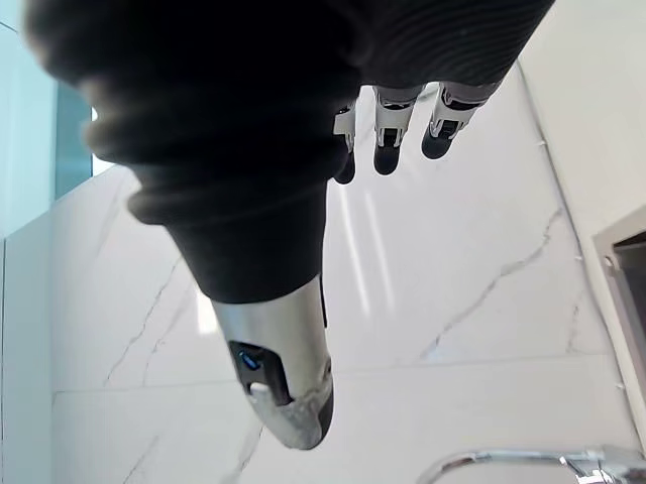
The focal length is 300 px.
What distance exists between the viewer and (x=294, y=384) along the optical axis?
0.214 feet

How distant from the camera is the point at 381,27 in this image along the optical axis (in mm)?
63

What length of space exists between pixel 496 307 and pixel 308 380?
528mm

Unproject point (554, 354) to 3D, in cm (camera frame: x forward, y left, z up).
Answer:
(45.6, -35.8, -15.0)

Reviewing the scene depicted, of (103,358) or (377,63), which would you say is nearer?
(377,63)

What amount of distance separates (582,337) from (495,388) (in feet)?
0.480

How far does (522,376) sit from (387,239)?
0.309 metres

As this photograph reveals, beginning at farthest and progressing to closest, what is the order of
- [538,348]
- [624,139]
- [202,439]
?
[202,439] → [538,348] → [624,139]

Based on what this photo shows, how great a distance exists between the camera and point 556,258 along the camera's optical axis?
0.475 meters

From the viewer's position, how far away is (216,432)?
68.5cm

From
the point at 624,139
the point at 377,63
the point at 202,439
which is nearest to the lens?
the point at 377,63

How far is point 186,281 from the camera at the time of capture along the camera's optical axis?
782 mm

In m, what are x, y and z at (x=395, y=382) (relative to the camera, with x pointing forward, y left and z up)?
(0.551, -0.144, -0.231)

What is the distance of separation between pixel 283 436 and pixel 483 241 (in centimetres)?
54.1

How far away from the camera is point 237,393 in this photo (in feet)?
2.212

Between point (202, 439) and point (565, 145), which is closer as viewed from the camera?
point (565, 145)

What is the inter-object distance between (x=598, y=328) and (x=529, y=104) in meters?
0.356

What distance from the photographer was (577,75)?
35.8cm

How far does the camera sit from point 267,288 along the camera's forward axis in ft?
0.184

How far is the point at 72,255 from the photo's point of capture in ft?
3.523

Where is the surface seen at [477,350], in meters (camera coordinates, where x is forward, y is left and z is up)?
(0.500, -0.266, -0.157)

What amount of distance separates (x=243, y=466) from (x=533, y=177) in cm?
78.0

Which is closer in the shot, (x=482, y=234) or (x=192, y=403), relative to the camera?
(x=482, y=234)
